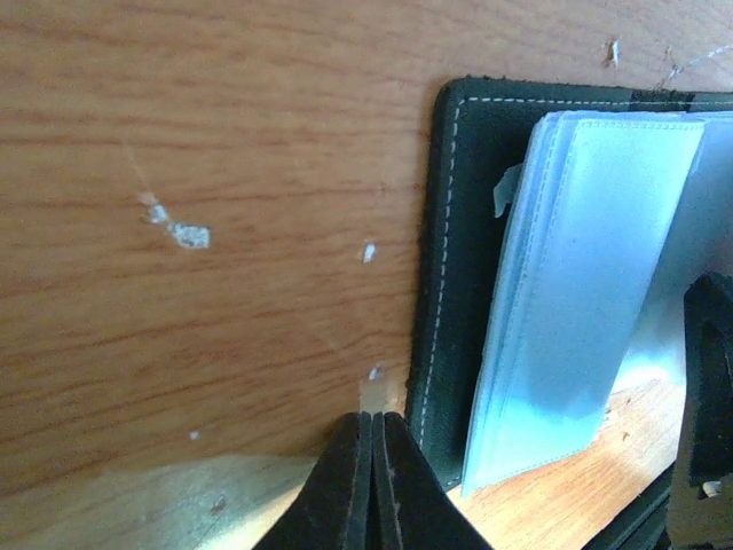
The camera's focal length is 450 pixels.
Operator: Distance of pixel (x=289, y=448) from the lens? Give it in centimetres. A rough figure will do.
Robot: Roughly 9 centimetres.
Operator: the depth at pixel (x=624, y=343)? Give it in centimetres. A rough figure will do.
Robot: Roughly 12 centimetres.
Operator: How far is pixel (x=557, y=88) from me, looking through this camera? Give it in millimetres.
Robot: Roughly 90 millimetres.
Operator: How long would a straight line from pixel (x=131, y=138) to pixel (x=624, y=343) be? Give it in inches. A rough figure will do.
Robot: Roughly 5 inches.
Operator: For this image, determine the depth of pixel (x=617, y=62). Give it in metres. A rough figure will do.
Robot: Roughly 0.11 metres.
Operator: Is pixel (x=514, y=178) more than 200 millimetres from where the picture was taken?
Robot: No.
